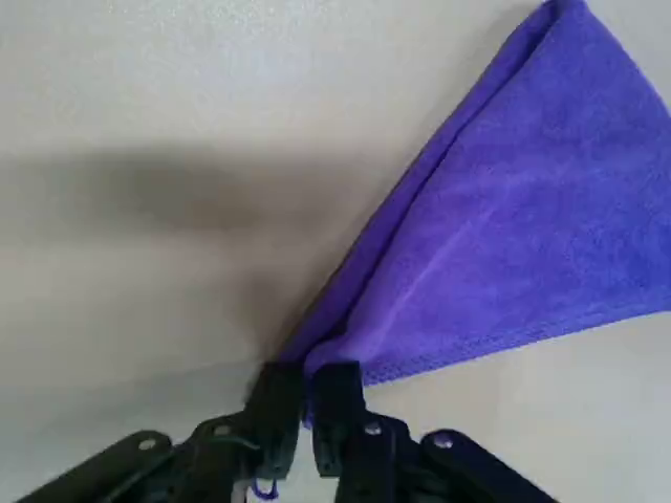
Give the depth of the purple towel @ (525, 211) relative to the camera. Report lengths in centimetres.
16.0
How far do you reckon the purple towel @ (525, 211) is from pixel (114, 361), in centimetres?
17.1
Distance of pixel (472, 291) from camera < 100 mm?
no
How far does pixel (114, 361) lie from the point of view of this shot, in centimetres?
15.5
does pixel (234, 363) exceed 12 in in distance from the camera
no
